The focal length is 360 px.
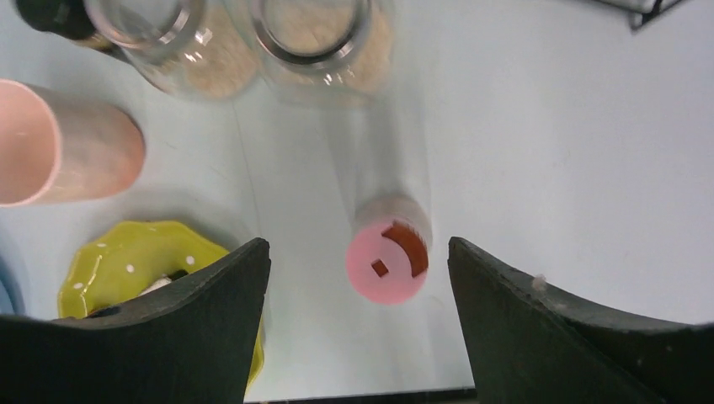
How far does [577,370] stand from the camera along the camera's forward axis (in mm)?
62

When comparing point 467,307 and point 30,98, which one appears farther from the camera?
point 30,98

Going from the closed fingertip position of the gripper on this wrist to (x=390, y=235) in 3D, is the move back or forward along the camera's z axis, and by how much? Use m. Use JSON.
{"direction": "forward", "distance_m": 0.049}

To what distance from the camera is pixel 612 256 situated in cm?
28.5

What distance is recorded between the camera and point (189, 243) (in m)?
0.316

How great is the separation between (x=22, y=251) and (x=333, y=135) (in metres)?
0.327

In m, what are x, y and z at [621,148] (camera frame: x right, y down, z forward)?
(0.203, -0.043, 0.278)

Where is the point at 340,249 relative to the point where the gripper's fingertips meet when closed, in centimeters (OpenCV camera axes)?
(-1.6, 2.2, 16.2)

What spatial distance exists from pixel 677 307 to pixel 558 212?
119 millimetres

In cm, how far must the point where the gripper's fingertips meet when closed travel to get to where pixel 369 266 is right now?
5.5

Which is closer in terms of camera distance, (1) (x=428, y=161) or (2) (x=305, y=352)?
(1) (x=428, y=161)

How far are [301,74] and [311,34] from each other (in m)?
0.024

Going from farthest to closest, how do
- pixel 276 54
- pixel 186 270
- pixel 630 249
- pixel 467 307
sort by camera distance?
pixel 186 270 → pixel 630 249 → pixel 276 54 → pixel 467 307

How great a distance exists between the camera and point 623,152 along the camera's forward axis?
278 mm

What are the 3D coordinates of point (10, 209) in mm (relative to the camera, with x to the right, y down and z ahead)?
(-339, 6, 348)

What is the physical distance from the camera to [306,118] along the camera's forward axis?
1.001 ft

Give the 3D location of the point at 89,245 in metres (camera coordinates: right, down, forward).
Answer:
(-0.237, 0.037, 0.314)

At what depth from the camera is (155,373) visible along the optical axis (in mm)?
66

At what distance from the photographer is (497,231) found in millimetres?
294

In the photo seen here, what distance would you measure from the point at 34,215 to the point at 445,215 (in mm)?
386

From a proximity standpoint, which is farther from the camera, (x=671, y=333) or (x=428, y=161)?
(x=428, y=161)

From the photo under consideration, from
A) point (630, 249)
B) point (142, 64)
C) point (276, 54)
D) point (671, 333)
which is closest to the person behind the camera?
point (671, 333)

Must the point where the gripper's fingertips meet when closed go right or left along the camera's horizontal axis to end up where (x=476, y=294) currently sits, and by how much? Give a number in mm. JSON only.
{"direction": "right", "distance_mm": 37}

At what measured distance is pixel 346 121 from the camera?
301 mm

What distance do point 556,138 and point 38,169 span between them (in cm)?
42.1

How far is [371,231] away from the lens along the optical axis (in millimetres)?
199

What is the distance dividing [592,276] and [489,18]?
8.68 inches
